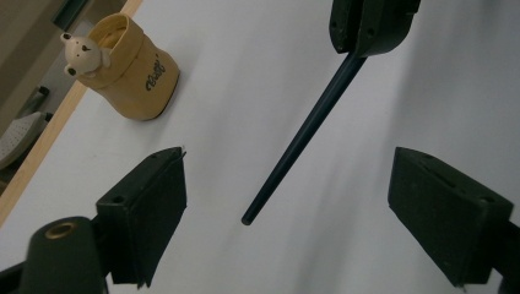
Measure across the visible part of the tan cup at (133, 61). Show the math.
Actual size: about 6.9 cm
Edges: (105, 97), (150, 41)
Apparent size = sqrt((150 - 105)^2 + (97 - 41)^2) = 72 px
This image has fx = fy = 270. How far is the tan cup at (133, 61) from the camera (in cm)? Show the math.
Depth = focal length * actual size / apparent size = 270 * 6.9 / 72 = 25.9 cm
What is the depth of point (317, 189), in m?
0.189
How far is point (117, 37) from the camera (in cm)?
27.9
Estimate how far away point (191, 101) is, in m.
0.279
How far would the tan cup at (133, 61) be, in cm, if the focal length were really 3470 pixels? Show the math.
Depth = focal length * actual size / apparent size = 3470 * 6.9 / 72 = 332.5 cm
